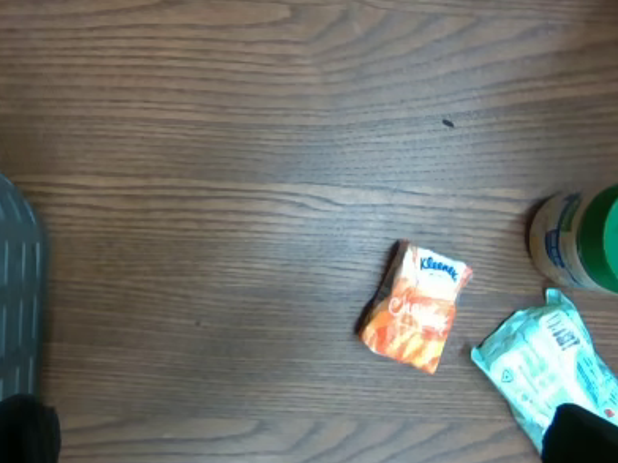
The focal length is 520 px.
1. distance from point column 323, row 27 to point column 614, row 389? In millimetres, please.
approx. 310 millimetres
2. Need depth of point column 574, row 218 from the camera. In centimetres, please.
approx. 30.3 centimetres
